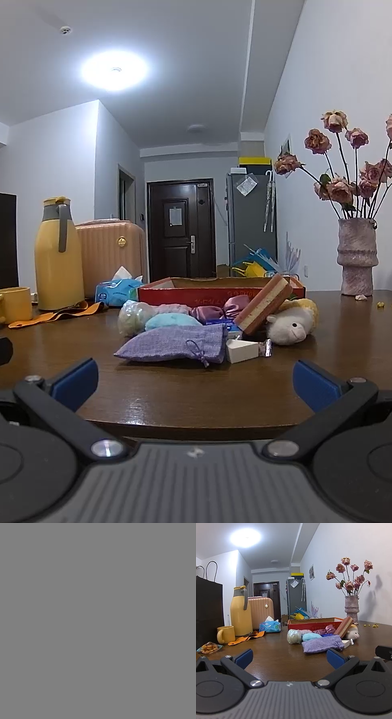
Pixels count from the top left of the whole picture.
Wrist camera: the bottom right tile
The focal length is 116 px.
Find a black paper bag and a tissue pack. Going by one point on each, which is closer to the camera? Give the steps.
Black paper bag: pixel (202, 614), depth ≈ 39.4 cm
Tissue pack: pixel (270, 626), depth ≈ 70.7 cm
Depths: 39.4 < 70.7
Closer: black paper bag
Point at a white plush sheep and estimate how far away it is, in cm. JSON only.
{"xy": [353, 633], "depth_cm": 42.7}
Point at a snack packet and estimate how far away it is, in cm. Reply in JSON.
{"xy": [209, 648], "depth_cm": 36.7}
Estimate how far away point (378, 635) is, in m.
0.448
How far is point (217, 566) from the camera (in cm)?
256.6
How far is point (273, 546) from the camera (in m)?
2.776
